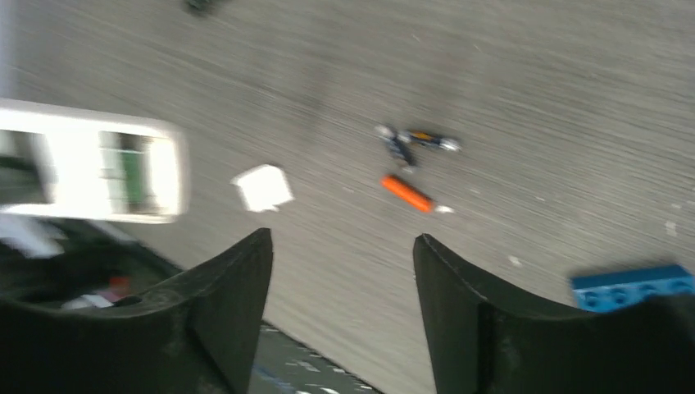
Operator: Moving from the blue block at pixel (609, 291) to the orange battery at pixel (399, 188), does the horizontal pixel coordinate increase?
Robot: no
Operator: If x increases rightward in the image, is the image x of the orange battery at pixel (399, 188) minus the image x of the blue block at pixel (609, 291) positive or negative?
Robot: negative
